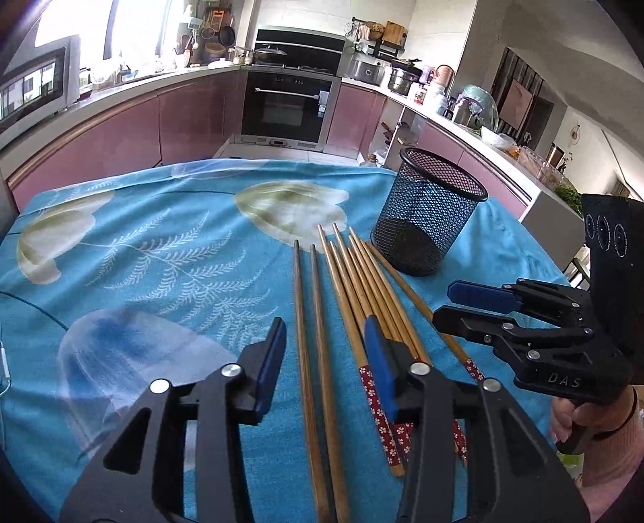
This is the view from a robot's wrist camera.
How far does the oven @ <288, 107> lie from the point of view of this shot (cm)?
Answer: approximately 199.0 cm
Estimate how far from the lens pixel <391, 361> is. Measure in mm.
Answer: approximately 83 mm
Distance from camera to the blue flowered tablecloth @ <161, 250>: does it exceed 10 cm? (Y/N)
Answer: Y
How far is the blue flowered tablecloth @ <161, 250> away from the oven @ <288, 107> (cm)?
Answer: approximately 231.1 cm
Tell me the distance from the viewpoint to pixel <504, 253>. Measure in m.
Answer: approximately 0.310 m
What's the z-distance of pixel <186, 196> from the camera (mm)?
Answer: approximately 236 mm
